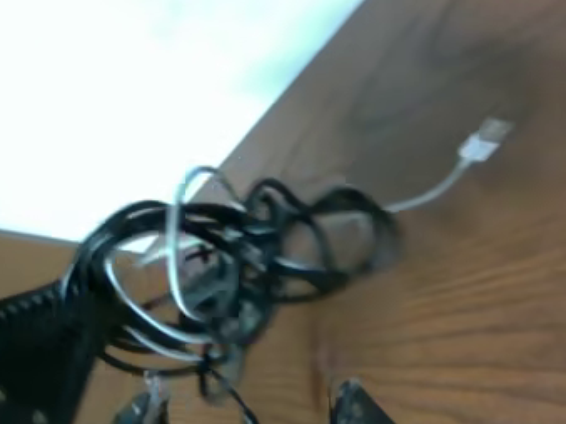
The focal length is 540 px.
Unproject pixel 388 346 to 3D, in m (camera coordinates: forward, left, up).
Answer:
(0.348, -0.066, -0.086)

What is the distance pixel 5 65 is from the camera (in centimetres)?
54.6

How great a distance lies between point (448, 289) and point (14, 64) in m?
0.478

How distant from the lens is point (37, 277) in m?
0.957

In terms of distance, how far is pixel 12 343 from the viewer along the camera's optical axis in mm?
219

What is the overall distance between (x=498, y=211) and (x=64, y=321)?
0.728 ft

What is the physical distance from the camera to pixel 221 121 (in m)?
0.634

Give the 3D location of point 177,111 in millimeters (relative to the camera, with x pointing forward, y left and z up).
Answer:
(618, 121, 115)

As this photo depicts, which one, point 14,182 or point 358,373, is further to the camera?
point 14,182

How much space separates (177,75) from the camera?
55.7cm

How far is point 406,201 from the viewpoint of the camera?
0.362 meters

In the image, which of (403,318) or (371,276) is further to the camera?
(371,276)

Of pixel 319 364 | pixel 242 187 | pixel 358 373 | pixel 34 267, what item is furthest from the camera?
pixel 34 267

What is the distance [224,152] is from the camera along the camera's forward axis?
69.9 cm

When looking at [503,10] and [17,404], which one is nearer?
[17,404]

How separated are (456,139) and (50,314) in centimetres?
24.5

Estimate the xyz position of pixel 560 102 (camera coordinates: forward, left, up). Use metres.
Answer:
(0.274, -0.132, 0.052)

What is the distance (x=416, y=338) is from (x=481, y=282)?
2.22 inches

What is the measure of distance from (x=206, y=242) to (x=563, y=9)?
212mm

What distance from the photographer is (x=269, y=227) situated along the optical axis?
0.234m

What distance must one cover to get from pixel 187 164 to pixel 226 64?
0.220 meters

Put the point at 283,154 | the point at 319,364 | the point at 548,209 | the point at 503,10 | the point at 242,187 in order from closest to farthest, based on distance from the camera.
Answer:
1. the point at 548,209
2. the point at 503,10
3. the point at 319,364
4. the point at 283,154
5. the point at 242,187

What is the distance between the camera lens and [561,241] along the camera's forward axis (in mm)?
257
